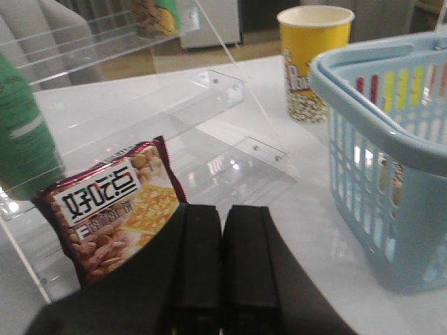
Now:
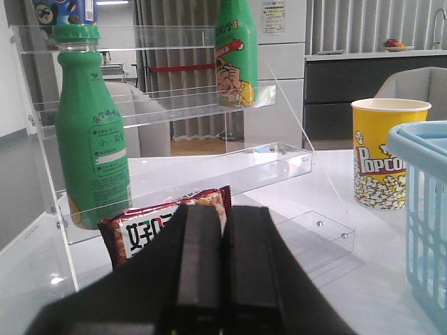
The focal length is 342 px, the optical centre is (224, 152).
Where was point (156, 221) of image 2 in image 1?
[92, 187]
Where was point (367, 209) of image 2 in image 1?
[299, 123]
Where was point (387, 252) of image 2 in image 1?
[316, 168]
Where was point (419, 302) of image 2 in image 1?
[340, 212]
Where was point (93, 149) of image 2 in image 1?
[3, 124]
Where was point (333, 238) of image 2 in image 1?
[269, 160]
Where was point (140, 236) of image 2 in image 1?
[78, 204]
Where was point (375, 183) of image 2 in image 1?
[304, 99]
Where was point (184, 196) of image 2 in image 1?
[117, 153]
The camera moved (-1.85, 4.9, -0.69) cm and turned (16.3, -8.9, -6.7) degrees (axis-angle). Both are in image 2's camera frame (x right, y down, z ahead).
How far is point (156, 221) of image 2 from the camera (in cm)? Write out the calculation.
In image 1: (92, 187)
Lens distortion: small
Without the rotation = (92, 187) rotated by (-16.3, 8.9, 6.7) degrees = (135, 273)
Parallax in y = 273 - 221 = 52 px
Pixels from centre = 273 - 152 = 121 px
Depth = (focal length × move down - pixels from centre × move ahead) / parallax = (342 × 4.9 - 121 × (-0.69)) / 52 = (1675.8 - (-83.49)) / 52 = 1759.29 / 52 = 33.8 cm
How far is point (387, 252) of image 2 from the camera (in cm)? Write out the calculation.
In image 1: (316, 168)
Lens distortion: small
Without the rotation = (316, 168) rotated by (-16.3, 8.9, 6.7) degrees = (375, 289)
Parallax in y = 289 - 252 = 37 px
Pixels from centre = 289 - 152 = 137 px
Depth = (focal length × move down - pixels from centre × move ahead) / parallax = (342 × 4.9 - 137 × (-0.69)) / 37 = (1675.8 - (-94.53)) / 37 = 1770.33 / 37 = 47.8 cm
